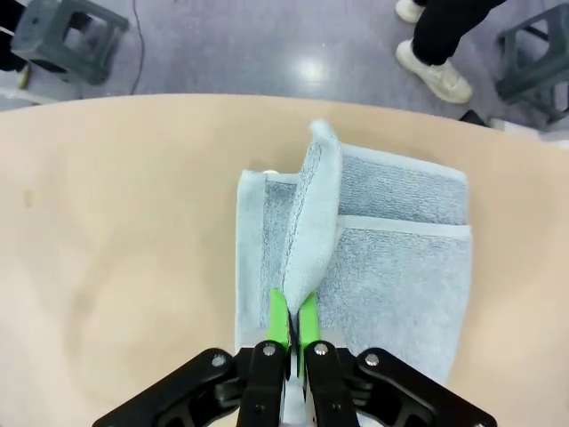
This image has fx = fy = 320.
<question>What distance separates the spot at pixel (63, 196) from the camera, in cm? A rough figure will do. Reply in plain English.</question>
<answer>The spot at pixel (63, 196) is at a depth of 27 centimetres.</answer>
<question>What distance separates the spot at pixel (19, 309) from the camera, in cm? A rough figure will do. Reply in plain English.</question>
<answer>The spot at pixel (19, 309) is at a depth of 30 centimetres.</answer>
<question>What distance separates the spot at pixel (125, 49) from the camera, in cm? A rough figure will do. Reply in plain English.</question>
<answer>The spot at pixel (125, 49) is at a depth of 114 centimetres.</answer>
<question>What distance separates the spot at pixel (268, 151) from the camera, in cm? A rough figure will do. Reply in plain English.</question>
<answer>The spot at pixel (268, 151) is at a depth of 24 centimetres.</answer>
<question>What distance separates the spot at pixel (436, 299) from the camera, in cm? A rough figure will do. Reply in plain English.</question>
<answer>The spot at pixel (436, 299) is at a depth of 22 centimetres.</answer>
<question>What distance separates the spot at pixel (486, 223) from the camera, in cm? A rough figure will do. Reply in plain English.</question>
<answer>The spot at pixel (486, 223) is at a depth of 22 centimetres.</answer>
